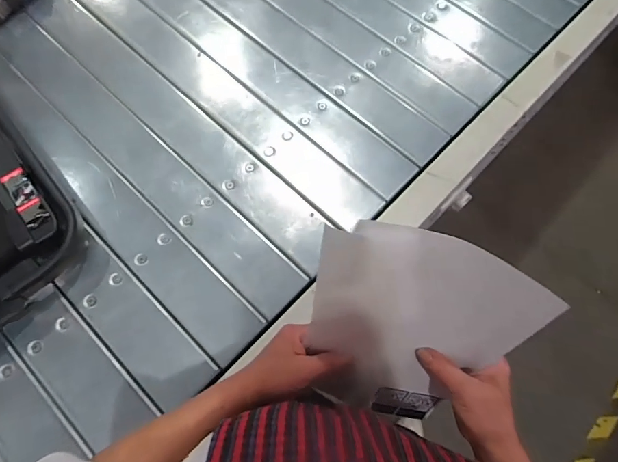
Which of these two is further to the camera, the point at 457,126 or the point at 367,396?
the point at 457,126

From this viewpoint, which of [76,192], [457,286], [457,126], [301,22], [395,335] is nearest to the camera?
[457,286]

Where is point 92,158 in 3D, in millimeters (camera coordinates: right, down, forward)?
(-414, -139, 784)

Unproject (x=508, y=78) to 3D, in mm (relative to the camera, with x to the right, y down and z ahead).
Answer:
(426, -327, 892)

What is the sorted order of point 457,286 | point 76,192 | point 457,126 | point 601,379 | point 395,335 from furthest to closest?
1. point 601,379
2. point 457,126
3. point 76,192
4. point 395,335
5. point 457,286

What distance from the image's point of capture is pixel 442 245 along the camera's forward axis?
33.7 centimetres

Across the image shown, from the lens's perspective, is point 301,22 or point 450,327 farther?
point 301,22

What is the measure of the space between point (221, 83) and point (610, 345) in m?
1.497

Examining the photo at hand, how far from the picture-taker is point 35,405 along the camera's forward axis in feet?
2.018

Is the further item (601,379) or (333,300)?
(601,379)

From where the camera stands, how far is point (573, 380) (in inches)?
60.33

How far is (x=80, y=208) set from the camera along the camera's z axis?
2.390 feet

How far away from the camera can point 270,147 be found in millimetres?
804

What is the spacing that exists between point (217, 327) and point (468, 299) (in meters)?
0.424

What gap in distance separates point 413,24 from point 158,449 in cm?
94.2

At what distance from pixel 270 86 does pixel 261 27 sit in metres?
0.190

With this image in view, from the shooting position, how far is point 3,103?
0.813 metres

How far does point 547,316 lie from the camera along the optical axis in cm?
33.5

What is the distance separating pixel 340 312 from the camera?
0.404m

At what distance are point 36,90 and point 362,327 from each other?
32.69 inches

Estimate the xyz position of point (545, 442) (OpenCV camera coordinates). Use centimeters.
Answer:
(88.7, 79.6, 160.7)

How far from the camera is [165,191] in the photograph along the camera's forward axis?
0.762 m

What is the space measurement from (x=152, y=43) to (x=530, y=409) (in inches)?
70.40
